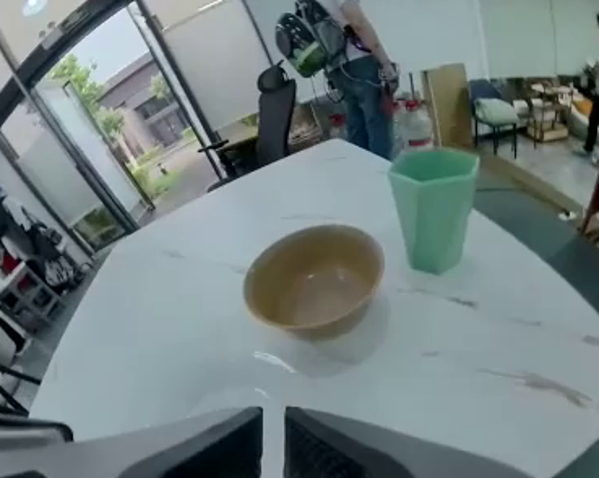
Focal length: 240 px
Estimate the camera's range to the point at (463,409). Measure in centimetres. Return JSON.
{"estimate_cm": 11.9}
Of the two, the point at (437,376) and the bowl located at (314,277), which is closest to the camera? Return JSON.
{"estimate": "point at (437,376)"}
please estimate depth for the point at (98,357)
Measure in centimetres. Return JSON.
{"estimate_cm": 25.8}
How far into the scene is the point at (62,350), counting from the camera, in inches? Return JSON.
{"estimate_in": 11.8}
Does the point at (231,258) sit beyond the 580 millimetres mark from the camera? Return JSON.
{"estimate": false}
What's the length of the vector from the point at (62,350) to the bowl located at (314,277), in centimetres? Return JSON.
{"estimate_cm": 47.5}
